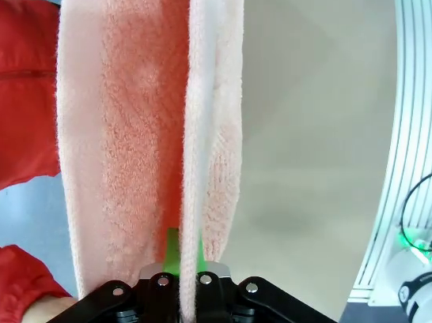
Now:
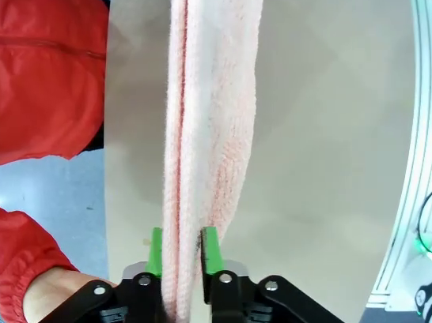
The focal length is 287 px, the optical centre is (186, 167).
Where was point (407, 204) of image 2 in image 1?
[389, 198]
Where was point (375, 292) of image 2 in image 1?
[357, 287]
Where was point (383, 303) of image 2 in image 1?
[366, 298]
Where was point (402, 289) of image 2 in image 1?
[385, 284]
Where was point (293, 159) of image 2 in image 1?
[267, 152]
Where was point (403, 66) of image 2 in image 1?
[384, 56]
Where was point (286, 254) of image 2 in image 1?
[261, 250]
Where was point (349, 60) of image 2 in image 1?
[326, 49]
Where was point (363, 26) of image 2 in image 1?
[342, 14]
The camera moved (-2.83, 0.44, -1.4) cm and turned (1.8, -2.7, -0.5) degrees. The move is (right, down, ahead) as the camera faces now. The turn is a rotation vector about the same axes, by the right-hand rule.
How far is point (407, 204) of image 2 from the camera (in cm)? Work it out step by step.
Same point in image 1: (389, 198)
Lens distortion: too large to triangulate
Depth by eye ≈ 54.7 cm
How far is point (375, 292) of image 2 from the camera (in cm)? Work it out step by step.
Same point in image 1: (357, 287)
Lens distortion: too large to triangulate
Depth by eye ≈ 60.9 cm
